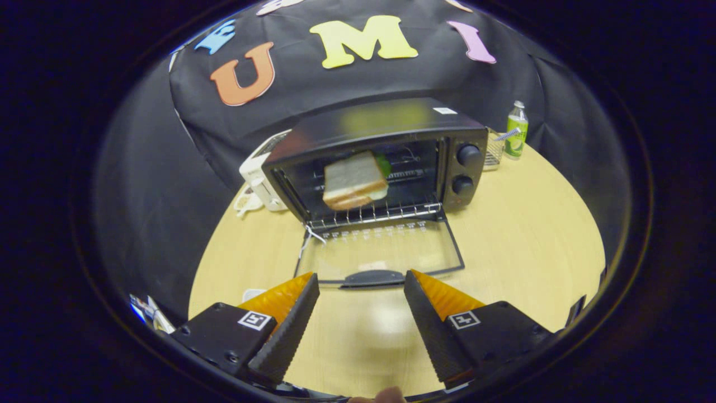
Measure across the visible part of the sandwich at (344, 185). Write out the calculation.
True span ~ 10.2 cm
Endpoints: (323, 194), (383, 171)
Span in pixels = sqrt((383 - 323)**2 + (194 - 171)**2) = 64 px
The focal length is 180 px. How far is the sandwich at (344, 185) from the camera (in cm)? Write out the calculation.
Depth = focal length * true span / span in pixels = 180 * 10.2 / 64 = 28.7 cm
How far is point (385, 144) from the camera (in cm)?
20.8
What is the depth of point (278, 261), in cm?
30.6
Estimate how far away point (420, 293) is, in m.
0.106
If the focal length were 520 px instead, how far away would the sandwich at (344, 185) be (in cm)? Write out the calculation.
Depth = focal length * true span / span in pixels = 520 * 10.2 / 64 = 82.9 cm
